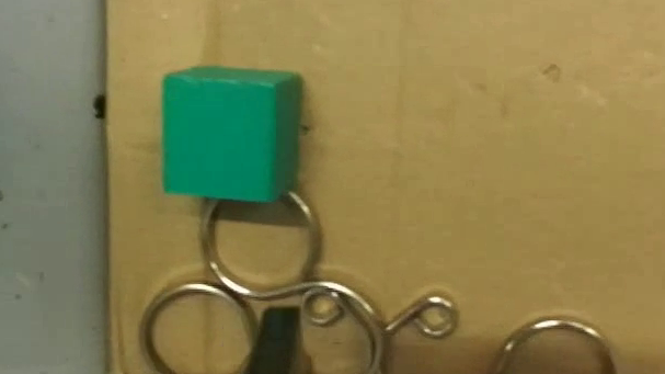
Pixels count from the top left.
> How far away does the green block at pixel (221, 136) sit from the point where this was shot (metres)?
Around 0.204 m
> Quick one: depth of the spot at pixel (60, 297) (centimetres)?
Around 22.7 cm
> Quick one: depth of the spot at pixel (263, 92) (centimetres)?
Around 20.0 cm
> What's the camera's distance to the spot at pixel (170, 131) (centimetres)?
Around 20.6 cm
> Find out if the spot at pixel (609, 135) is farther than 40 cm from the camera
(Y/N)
N
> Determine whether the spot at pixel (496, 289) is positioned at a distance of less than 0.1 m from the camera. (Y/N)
N
